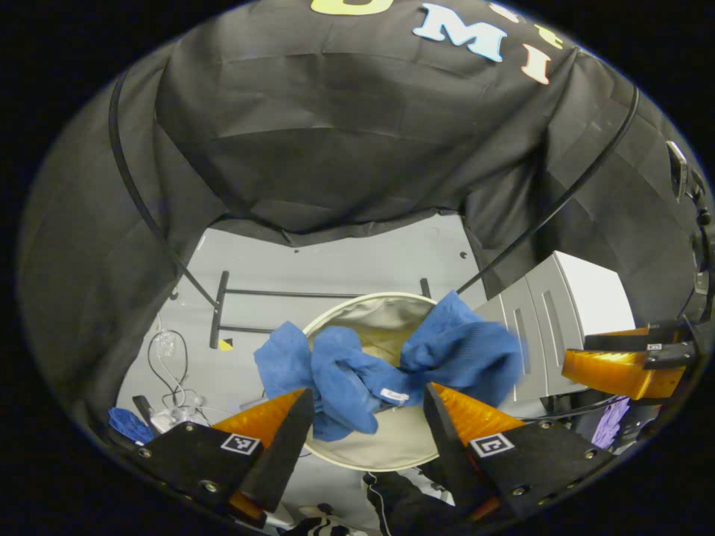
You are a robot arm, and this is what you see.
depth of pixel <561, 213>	66 cm
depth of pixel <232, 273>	92 cm
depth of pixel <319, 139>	63 cm
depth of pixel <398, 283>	95 cm
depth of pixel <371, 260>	99 cm
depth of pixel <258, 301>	89 cm
